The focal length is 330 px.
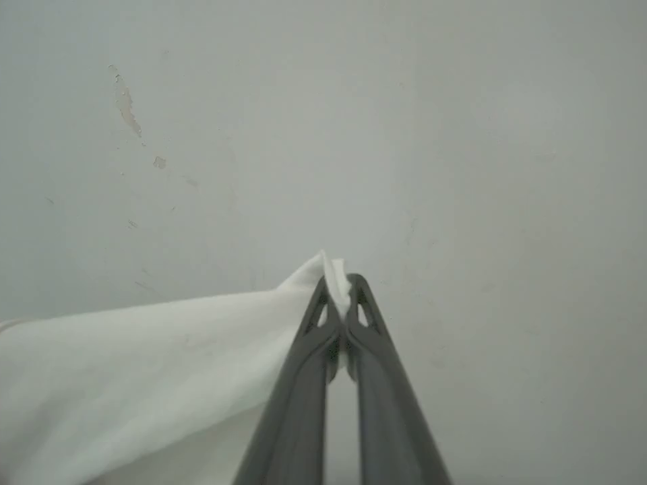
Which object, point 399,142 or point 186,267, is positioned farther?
point 186,267

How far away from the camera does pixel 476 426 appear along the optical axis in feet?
1.761

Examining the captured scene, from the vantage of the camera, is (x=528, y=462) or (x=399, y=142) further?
(x=528, y=462)

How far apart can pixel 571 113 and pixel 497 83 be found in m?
0.100

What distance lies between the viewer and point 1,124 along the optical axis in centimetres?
46.6

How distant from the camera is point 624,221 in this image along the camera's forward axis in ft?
1.349

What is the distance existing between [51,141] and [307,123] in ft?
1.163

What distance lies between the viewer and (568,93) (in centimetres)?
37.7

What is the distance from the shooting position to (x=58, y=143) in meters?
0.465

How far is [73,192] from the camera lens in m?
0.483

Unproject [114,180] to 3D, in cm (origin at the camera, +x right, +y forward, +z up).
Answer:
(-28.9, 47.2, 8.5)

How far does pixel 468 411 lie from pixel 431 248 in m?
0.294

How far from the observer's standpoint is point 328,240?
46.4 cm

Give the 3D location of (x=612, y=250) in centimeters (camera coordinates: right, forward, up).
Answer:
(39.2, 42.3, -1.2)

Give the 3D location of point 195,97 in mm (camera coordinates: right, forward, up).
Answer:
(-163, 430, 185)

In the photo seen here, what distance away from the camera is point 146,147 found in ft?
1.493

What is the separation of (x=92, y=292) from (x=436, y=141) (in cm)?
55.0

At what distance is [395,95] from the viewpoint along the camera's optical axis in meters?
0.403

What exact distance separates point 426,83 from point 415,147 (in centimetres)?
7.5

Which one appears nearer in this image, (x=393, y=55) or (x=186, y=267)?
(x=393, y=55)

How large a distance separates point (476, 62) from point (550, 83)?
9.5 centimetres
